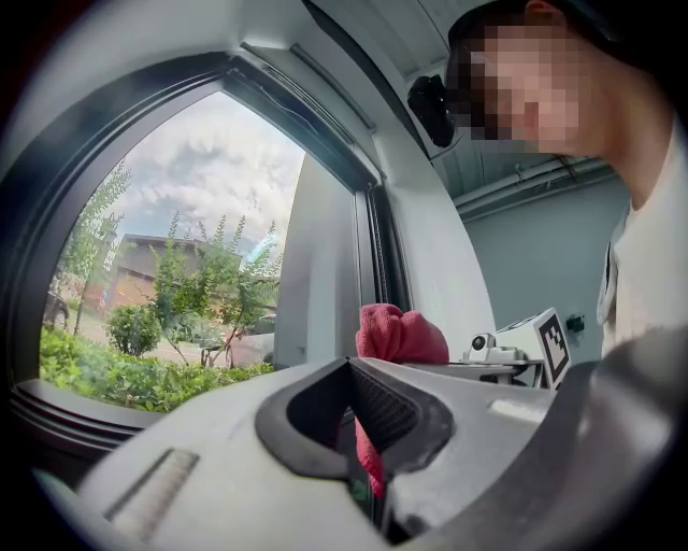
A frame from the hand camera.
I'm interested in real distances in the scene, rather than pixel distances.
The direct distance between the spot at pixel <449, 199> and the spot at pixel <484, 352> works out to 0.54 metres.
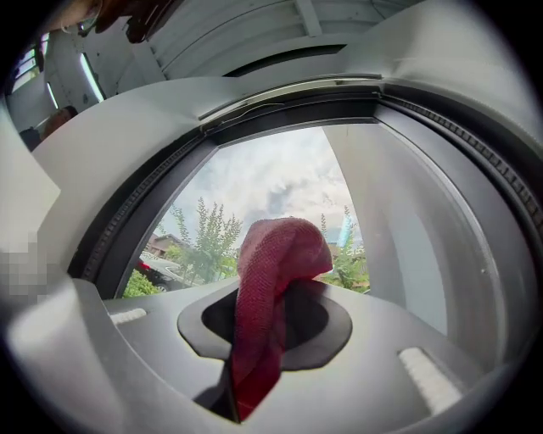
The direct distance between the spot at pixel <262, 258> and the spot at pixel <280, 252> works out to 0.01 metres.
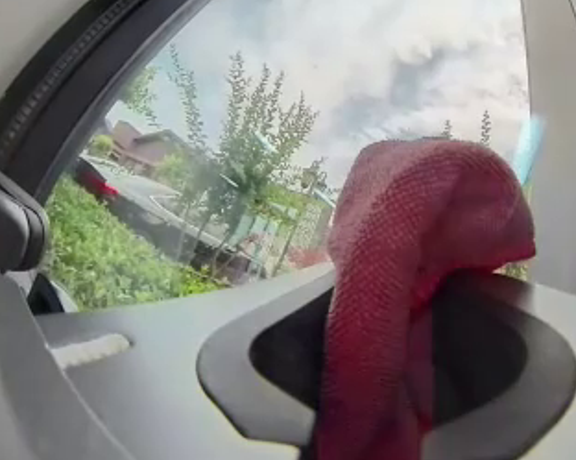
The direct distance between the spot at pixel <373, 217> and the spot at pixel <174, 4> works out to 0.64 metres.
